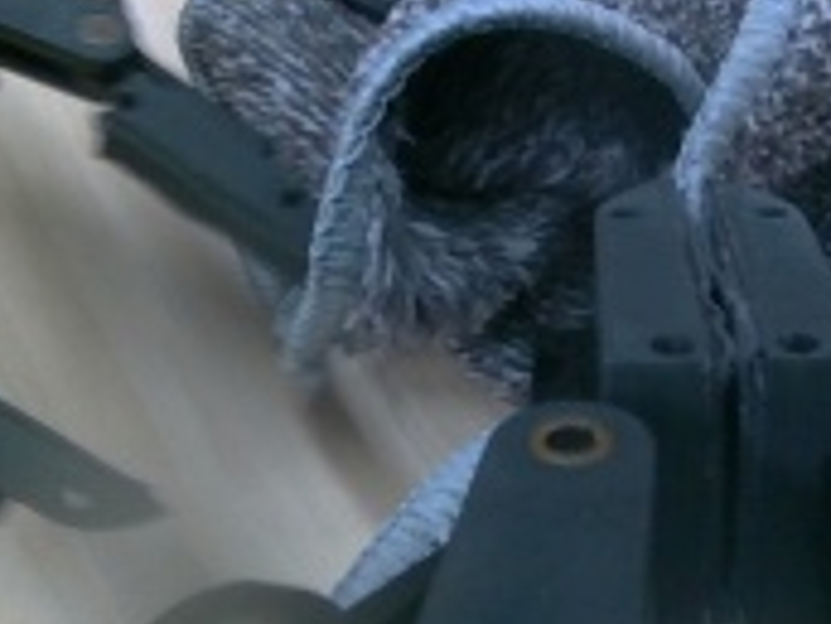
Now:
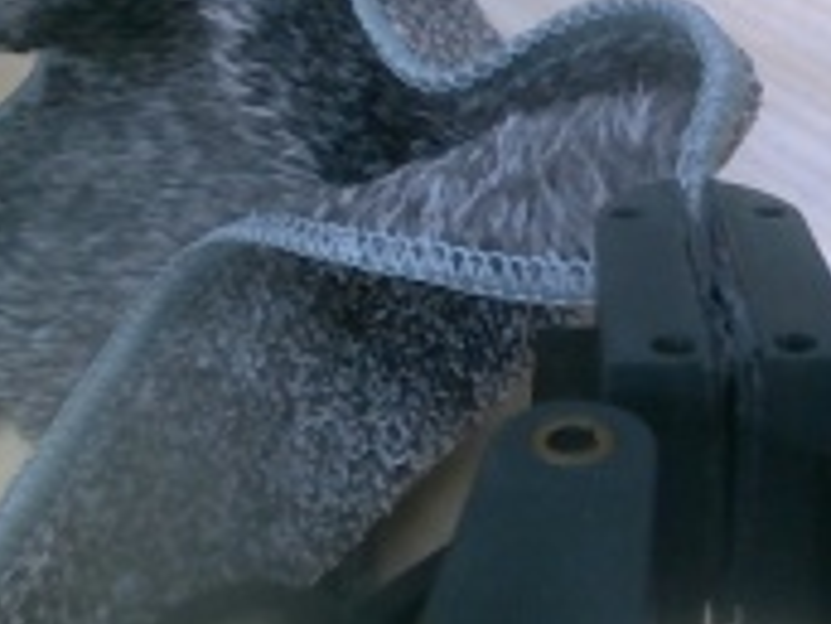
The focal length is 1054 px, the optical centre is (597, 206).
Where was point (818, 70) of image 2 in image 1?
out of view
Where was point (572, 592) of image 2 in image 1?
on the gripper
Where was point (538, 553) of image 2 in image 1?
on the gripper
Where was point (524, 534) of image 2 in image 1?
on the gripper
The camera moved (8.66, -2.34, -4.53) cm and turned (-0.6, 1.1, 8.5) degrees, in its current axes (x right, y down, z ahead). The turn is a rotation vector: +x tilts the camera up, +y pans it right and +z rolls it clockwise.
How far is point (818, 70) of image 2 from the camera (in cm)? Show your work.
Match in image 1: out of view, so can't triangulate
Depth ≈ 22.3 cm
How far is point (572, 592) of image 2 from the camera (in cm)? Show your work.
Match in image 1: it moves with the camera, so can't triangulate
Depth ≈ 5.6 cm
